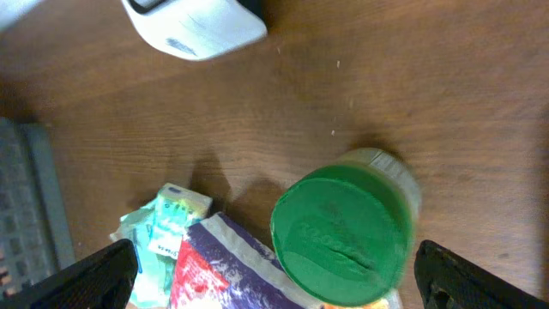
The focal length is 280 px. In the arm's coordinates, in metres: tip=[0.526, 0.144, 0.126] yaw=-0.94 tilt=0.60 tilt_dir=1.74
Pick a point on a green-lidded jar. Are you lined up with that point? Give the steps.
Green-lidded jar: at (346, 214)
Going straight down, the gripper lands at: (318, 215)
Offset right in the picture ≈ 0.013 m
Offset up in the picture ≈ 0.003 m
Picture right, in the arm's axes = (cos(yaw), sin(yaw)) = (cos(-0.94), sin(-0.94)) = (0.590, -0.808)
Picture up, in the arm's axes = (-sin(yaw), cos(yaw)) = (0.808, 0.590)
Move = offset right × picture right + offset up × picture up = 0.013 × (0.590, -0.808) + 0.003 × (0.808, 0.590) = (0.010, -0.009) m
New position = tip + move = (0.526, 0.144) + (0.010, -0.009) = (0.536, 0.135) m
Length of the move = √(0.010² + (-0.009)²) = 0.013 m
Lined up (within 0.02 m)? 0.013 < 0.02, so yes
